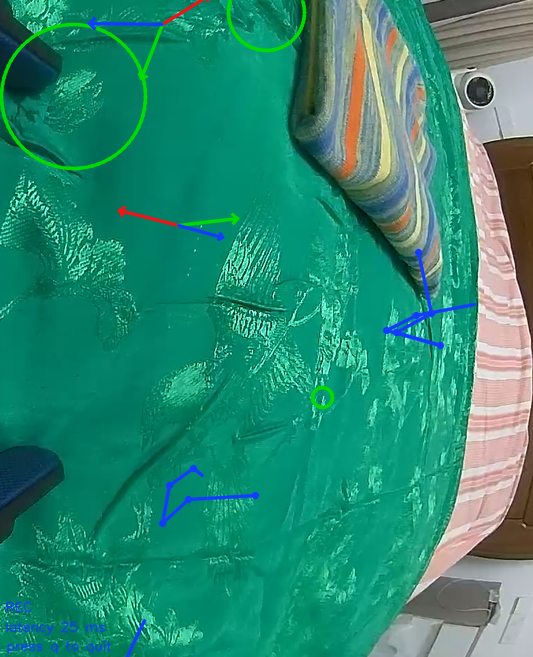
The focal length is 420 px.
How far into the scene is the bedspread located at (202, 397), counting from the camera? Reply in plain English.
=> The distance from the camera to the bedspread located at (202, 397) is 13.1 cm.
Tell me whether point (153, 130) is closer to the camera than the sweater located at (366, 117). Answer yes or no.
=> yes
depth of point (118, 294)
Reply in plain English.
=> The distance between the lens and point (118, 294) is 10.2 cm.
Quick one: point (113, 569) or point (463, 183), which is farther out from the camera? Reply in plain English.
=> In terms of distance to the camera, between point (463, 183) and point (113, 569) the larger belongs to point (463, 183).
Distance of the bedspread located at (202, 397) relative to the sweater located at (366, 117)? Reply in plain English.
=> Measured in 3D, the distance from the sweater located at (366, 117) to the bedspread located at (202, 397) is 16.5 cm.
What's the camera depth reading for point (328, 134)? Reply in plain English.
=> The image puts point (328, 134) at a depth of 17.4 cm.
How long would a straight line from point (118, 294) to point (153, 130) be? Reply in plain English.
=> As the crow flies, point (118, 294) to point (153, 130) is 4.7 cm.
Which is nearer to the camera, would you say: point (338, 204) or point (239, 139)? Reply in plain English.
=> Between point (338, 204) and point (239, 139), the lens is nearest to point (239, 139).
